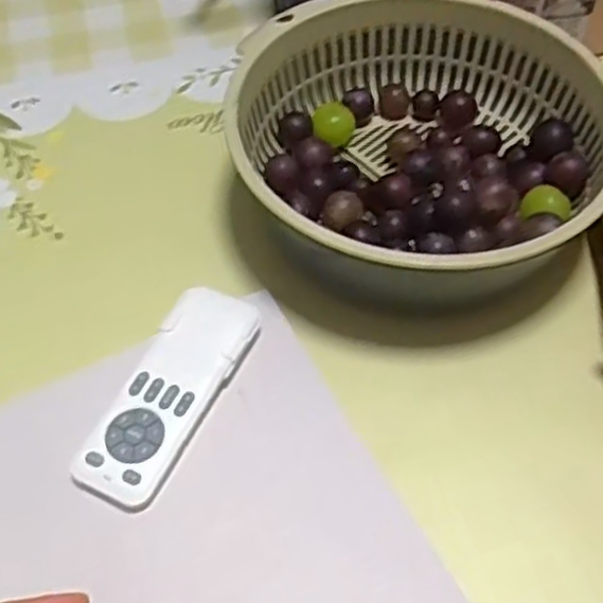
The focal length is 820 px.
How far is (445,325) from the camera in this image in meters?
0.485

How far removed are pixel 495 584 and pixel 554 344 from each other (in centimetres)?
13.6

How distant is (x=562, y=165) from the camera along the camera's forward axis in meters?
0.490

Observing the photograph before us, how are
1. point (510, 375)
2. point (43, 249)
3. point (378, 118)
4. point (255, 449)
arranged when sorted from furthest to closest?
point (378, 118) → point (43, 249) → point (510, 375) → point (255, 449)

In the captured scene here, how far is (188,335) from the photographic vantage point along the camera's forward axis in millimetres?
448

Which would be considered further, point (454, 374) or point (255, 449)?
point (454, 374)

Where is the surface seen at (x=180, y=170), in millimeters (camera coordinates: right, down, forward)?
(-81, -88, 550)

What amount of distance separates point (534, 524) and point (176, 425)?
7.65 inches

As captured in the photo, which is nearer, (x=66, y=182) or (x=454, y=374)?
(x=454, y=374)

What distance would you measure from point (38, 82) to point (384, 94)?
0.847 ft

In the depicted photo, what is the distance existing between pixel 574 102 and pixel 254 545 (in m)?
0.332

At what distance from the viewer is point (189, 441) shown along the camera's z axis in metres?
0.423

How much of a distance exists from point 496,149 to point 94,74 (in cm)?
30.2

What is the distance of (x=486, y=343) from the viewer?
0.478m

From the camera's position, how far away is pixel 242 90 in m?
0.481

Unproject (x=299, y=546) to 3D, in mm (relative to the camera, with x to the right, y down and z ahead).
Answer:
(-1, 118, 398)

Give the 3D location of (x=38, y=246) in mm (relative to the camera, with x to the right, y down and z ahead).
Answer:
(-165, -35, 515)

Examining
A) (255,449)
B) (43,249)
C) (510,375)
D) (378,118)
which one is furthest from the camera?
(378,118)

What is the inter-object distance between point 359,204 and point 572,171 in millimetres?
128

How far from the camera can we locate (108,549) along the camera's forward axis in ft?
1.285

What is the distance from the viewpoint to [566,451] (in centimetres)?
44.3

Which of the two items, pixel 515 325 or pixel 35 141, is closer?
pixel 515 325

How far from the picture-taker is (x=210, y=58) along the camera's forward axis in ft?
2.010
